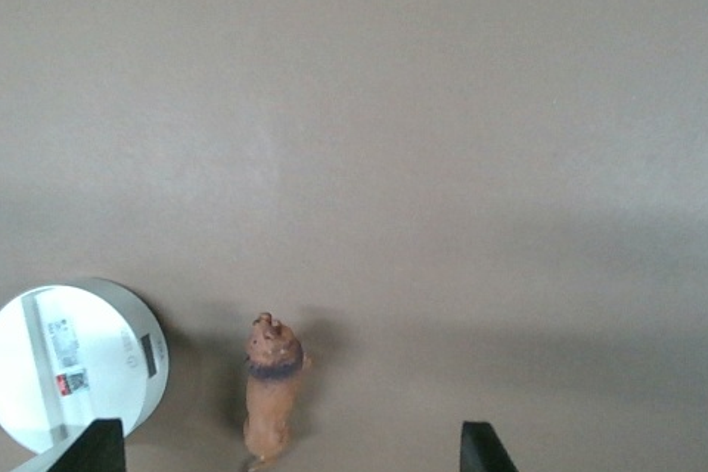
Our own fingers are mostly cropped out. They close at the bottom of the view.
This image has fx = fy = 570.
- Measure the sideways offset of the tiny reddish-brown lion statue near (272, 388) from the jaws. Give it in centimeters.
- 2.3 centimetres to the left
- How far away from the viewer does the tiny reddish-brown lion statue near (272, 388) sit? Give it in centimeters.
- Around 33.1 centimetres
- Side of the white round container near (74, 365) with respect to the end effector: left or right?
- Left
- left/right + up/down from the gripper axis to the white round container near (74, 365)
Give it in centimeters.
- 15.6 centimetres to the left; 3.8 centimetres down
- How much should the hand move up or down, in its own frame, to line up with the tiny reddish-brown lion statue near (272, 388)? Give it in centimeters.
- 3.9 centimetres down
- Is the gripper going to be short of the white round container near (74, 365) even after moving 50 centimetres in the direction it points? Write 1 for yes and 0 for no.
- 0
